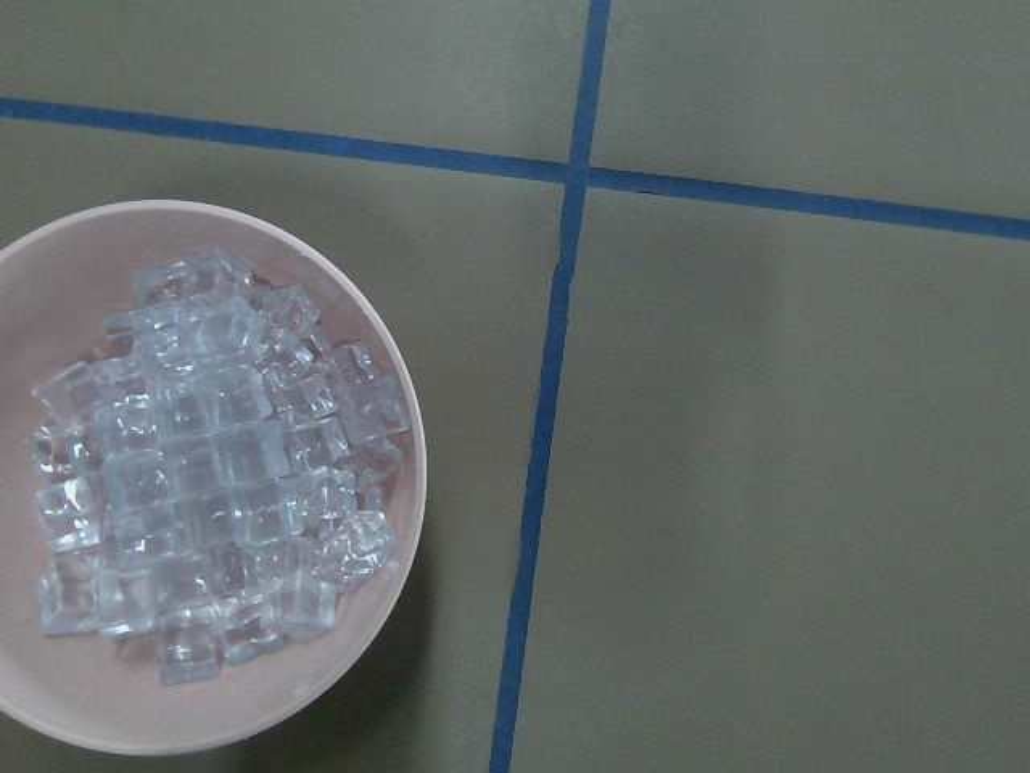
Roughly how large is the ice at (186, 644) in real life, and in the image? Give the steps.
Physical size ≈ 2.8 cm
Endpoints: (183, 611), (190, 680)
Apparent size = sqrt((190 - 183)^2 + (680 - 611)^2) = 69 px
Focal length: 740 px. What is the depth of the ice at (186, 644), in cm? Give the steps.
Distance from the camera = focal length * physical size / apparent size = 740 * 2.8 / 69 = 30.0 cm
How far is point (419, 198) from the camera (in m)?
0.370
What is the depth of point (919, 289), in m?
0.364
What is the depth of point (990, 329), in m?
0.362
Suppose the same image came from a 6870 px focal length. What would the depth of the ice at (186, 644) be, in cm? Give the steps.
Distance from the camera = focal length * physical size / apparent size = 6870 * 2.8 / 69 = 278.8 cm
